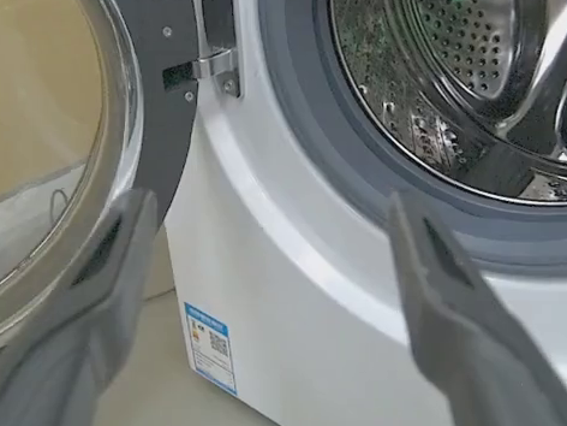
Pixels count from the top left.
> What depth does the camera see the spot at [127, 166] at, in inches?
18.2 inches
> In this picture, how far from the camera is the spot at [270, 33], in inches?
17.7 inches
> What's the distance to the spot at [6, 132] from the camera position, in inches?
16.4 inches
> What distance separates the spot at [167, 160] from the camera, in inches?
19.0 inches
